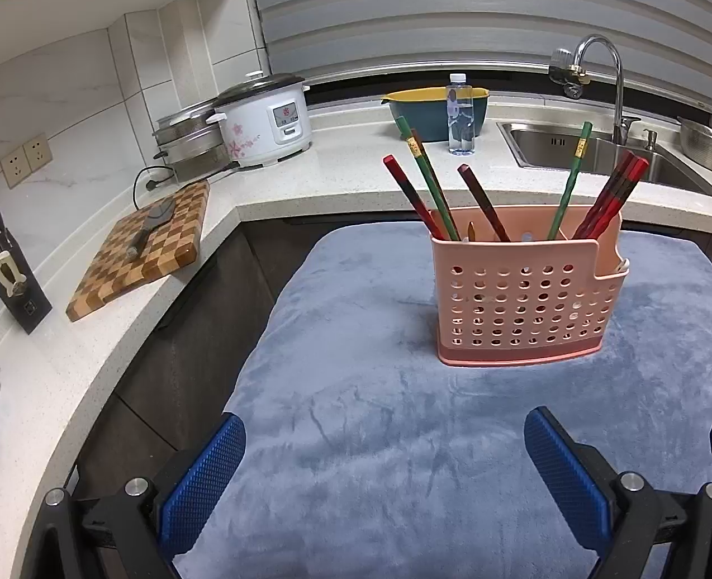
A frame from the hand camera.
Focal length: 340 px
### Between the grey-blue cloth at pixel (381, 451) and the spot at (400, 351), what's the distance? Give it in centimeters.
about 11.7 cm

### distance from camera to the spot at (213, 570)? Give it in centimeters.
about 19.6 cm

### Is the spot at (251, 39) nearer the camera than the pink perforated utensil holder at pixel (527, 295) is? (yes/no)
no

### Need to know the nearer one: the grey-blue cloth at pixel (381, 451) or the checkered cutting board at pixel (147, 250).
the grey-blue cloth

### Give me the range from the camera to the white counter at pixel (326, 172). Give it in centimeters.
about 71.2 cm

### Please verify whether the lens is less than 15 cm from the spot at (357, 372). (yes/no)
no

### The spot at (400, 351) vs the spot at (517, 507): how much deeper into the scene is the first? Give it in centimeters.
about 15.4 cm

